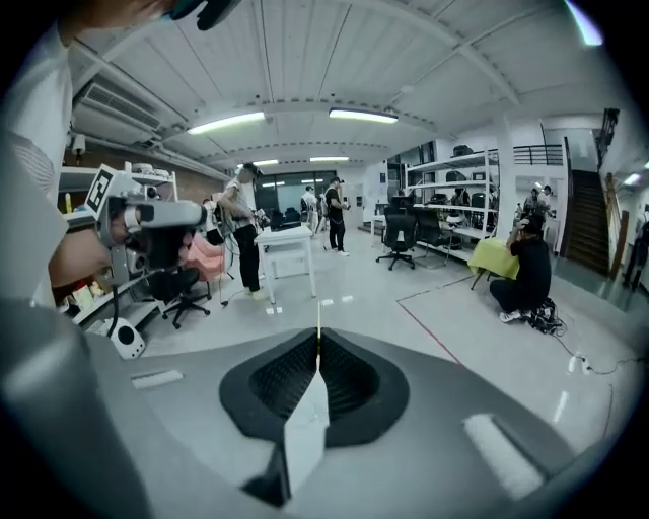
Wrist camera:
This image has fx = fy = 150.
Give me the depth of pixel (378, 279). approximately 2.016 m
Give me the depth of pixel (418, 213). approximately 2.107 m
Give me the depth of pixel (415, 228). approximately 2.154 m
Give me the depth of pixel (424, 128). approximately 2.390 m
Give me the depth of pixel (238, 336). approximately 1.180 m
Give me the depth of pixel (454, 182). approximately 2.031 m
